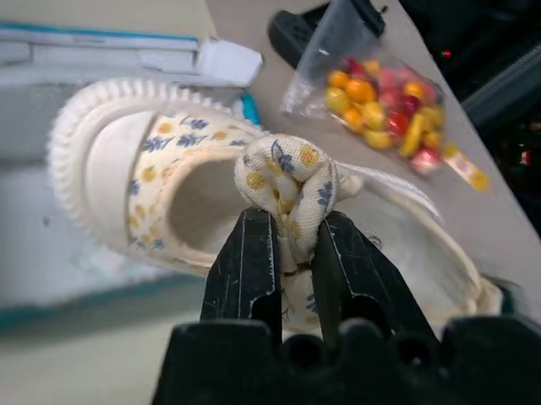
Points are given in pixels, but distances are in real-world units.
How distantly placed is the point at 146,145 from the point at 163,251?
38 mm

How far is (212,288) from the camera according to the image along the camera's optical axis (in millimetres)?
67

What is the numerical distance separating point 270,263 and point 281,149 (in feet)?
0.10

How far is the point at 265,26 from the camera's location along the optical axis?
0.43 m

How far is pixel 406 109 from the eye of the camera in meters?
0.40

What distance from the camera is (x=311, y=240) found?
3.44 inches

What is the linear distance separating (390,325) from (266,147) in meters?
0.05

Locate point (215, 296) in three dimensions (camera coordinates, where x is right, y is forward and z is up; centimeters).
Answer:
(-1.0, 6.5, -1.8)

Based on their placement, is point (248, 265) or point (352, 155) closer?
point (248, 265)

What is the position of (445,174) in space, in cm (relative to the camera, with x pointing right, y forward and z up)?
(23.7, 43.8, 3.8)

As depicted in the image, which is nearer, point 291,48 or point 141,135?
point 141,135

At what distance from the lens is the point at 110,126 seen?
0.12m

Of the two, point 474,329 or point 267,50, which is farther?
point 267,50

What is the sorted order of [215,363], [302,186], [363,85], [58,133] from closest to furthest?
[215,363] → [302,186] → [58,133] → [363,85]

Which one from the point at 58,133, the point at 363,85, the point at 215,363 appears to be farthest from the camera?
the point at 363,85

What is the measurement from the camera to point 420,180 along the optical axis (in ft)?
1.37

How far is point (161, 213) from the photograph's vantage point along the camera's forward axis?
0.11 meters

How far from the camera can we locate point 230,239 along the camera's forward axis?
0.260 feet

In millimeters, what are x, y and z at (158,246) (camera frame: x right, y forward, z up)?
(-38, 117, -16)

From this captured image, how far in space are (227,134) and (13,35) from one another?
0.28 metres

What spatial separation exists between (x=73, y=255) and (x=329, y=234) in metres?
0.22

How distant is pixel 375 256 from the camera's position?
0.247 ft

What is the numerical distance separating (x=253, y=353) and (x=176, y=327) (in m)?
0.01
